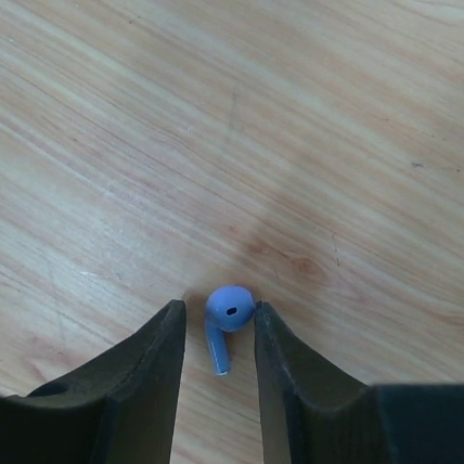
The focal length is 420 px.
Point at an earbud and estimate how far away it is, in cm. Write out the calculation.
Location: (230, 309)
Opposite edges: (210, 354), (239, 286)
Span in the image = √((239 − 210)² + (354 − 286)²) = 74 px
Physical span ≈ 2.7 cm
Distance from the camera = focal length × physical span ÷ span in the image = 420 × 2.7 ÷ 74 = 15.3 cm
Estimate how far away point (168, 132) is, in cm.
14.4
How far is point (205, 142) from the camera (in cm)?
14.3
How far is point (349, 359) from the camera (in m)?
0.152
